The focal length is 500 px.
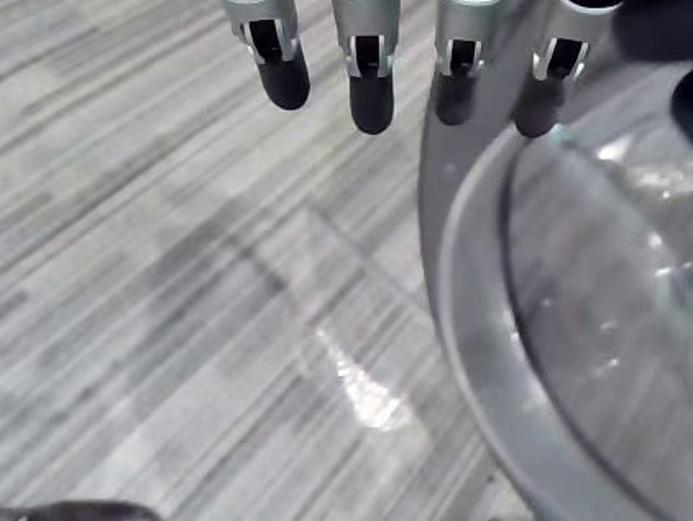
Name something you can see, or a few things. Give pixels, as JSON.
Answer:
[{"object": "open door", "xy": [562, 393]}]

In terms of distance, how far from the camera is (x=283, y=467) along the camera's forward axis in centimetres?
51.2

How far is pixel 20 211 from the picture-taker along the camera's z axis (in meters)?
0.553

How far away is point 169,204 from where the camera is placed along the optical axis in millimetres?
603

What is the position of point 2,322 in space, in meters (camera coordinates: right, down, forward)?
(-0.334, 0.063, 0.502)

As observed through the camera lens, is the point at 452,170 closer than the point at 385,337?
Yes

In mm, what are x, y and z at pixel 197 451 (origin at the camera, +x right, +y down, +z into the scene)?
(-152, 195, 497)

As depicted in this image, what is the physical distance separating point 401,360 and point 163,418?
10.89 inches

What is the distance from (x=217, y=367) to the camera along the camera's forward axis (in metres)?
0.537

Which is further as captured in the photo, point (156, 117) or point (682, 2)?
point (156, 117)

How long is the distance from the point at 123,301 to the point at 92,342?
5.2cm

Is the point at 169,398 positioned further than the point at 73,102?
No

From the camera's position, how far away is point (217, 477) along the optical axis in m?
0.491

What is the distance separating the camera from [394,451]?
0.554 metres

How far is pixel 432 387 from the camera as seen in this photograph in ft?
1.972

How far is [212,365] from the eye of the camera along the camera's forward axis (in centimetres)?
53.7

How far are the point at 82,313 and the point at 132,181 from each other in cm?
16.5

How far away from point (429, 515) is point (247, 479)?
212 mm
